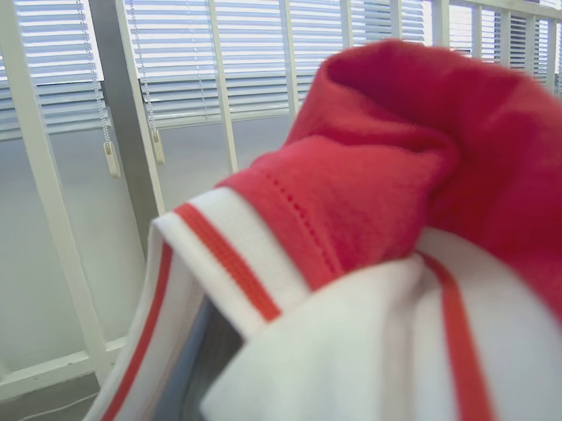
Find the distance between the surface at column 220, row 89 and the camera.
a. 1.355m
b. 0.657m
b. 0.657m
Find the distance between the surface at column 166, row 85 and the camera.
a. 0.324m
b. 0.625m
b. 0.625m
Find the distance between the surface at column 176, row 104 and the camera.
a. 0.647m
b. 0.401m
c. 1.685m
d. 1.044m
a. 0.647m
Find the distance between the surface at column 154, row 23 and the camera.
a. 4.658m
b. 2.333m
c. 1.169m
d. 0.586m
d. 0.586m
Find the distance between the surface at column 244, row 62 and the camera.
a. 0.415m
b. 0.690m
b. 0.690m
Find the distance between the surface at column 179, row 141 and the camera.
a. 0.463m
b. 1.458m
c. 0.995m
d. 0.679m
d. 0.679m
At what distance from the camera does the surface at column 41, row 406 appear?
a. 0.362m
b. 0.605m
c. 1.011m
b. 0.605m
